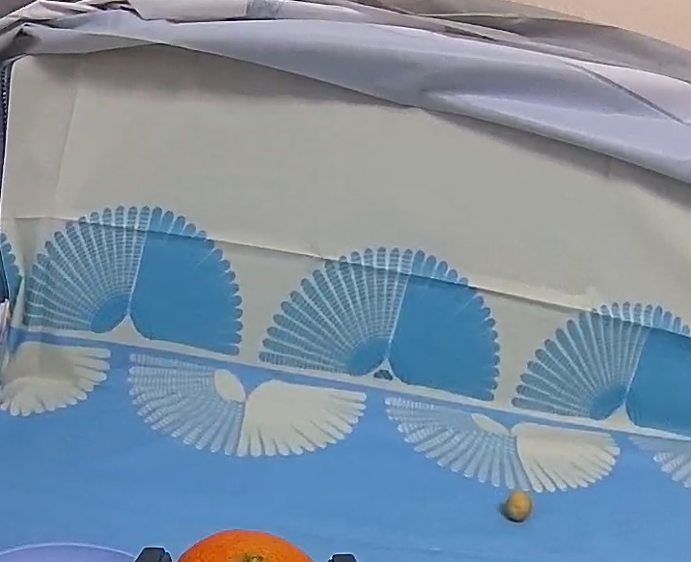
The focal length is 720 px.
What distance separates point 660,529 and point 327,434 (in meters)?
0.374

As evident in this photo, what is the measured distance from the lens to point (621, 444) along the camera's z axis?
816 millimetres

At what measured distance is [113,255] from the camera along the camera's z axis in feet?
2.718

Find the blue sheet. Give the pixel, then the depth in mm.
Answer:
[353,506], 655 mm

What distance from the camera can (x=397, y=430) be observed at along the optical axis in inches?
31.22

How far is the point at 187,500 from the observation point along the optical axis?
634 mm

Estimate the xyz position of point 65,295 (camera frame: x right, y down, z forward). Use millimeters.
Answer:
(-336, 11, 826)

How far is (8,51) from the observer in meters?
0.823

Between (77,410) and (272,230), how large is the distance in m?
0.305

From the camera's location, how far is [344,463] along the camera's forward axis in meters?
0.722

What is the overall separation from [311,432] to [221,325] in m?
0.173

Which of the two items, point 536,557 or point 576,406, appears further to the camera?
point 576,406

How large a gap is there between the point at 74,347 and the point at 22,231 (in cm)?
16.1

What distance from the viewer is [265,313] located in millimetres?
847

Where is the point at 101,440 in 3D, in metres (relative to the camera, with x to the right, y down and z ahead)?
(-0.252, 0.163, 0.706)

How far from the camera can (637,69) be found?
2.753 feet
